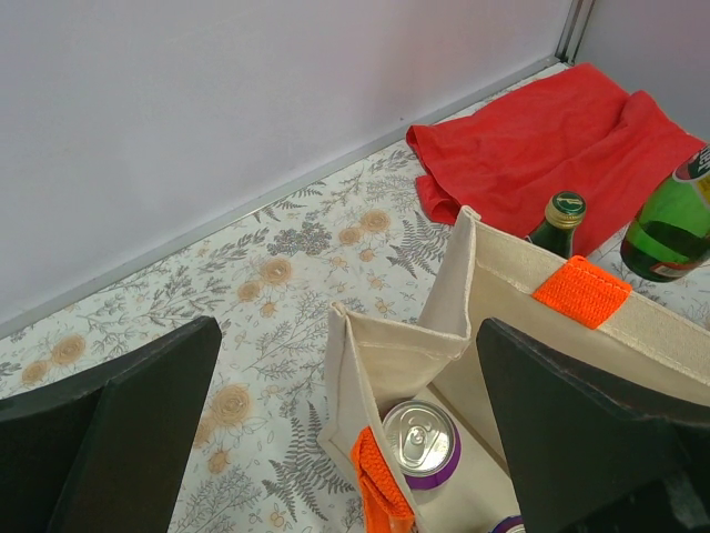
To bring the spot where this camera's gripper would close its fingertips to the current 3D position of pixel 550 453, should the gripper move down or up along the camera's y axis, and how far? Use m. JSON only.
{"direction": "down", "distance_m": 0.022}

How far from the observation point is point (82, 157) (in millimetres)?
455

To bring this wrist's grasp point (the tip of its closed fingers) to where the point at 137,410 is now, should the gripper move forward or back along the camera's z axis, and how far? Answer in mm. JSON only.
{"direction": "back", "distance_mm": 55}

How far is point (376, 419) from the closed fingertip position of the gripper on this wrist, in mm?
64

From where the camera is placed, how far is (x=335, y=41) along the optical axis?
52.8 cm

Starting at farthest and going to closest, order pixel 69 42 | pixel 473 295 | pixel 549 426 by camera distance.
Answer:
pixel 69 42, pixel 473 295, pixel 549 426

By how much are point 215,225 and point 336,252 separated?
7.08 inches

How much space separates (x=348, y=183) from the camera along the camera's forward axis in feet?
2.04

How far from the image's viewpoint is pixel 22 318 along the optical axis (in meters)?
0.54

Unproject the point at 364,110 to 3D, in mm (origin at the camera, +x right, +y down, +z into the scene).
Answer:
(10, -238, 631)

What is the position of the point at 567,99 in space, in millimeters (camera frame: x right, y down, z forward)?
(325, -269, 662)

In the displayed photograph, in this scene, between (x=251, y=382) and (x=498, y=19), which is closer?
(x=251, y=382)

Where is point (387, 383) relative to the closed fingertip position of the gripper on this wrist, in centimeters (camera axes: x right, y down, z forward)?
(2.4, 5.5, 13.7)

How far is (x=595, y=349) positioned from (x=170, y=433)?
0.23 m

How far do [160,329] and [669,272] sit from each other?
500mm

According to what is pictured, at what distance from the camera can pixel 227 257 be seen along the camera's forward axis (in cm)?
56.6

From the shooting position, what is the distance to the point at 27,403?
0.07 metres

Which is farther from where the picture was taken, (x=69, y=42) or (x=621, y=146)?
(x=621, y=146)

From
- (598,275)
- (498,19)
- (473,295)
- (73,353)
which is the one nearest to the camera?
(598,275)

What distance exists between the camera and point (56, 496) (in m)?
0.07

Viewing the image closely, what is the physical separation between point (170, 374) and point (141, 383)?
1.4 cm

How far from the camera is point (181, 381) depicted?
11.8 centimetres

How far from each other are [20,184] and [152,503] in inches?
18.71

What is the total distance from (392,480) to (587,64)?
0.77 meters

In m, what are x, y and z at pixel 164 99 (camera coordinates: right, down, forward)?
(-0.208, -0.188, 0.462)

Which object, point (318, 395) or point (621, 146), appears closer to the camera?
point (318, 395)

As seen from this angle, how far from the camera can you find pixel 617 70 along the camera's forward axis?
73.0cm
